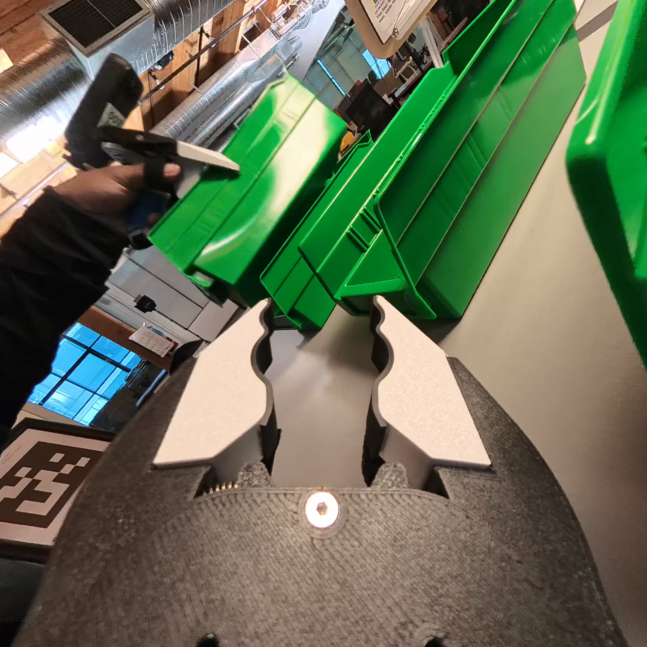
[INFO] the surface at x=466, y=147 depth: 6.6 inches
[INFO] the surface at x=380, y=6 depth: 18.6 inches
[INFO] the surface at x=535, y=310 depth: 5.8 inches
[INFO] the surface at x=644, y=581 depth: 3.0 inches
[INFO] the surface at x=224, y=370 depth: 3.4 inches
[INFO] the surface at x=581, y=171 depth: 1.9 inches
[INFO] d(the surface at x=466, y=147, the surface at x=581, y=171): 6.0 inches
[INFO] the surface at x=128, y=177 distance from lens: 11.7 inches
